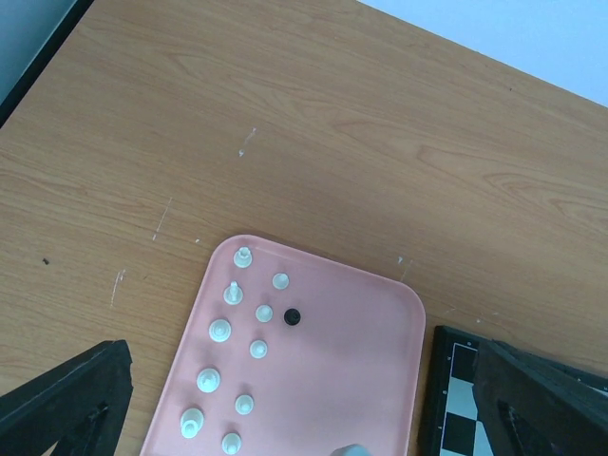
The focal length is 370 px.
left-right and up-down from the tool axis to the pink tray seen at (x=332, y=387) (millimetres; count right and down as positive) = (28, 204)
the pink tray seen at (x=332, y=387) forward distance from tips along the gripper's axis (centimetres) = 17.8
